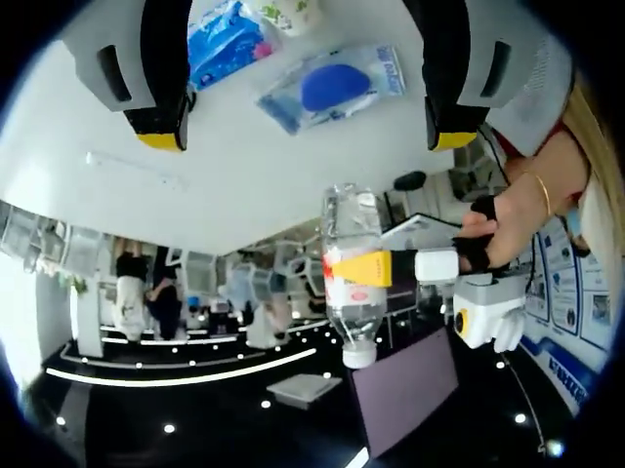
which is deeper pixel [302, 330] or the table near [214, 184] pixel [302, 330]
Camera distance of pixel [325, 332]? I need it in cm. 502
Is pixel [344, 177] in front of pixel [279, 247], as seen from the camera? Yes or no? yes
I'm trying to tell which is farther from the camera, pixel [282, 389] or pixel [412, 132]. pixel [282, 389]
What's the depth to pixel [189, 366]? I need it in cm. 358
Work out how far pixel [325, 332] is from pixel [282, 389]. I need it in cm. 258
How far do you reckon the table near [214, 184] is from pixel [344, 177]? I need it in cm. 33
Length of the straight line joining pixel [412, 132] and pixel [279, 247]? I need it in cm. 288
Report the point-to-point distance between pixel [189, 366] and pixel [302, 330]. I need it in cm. 305
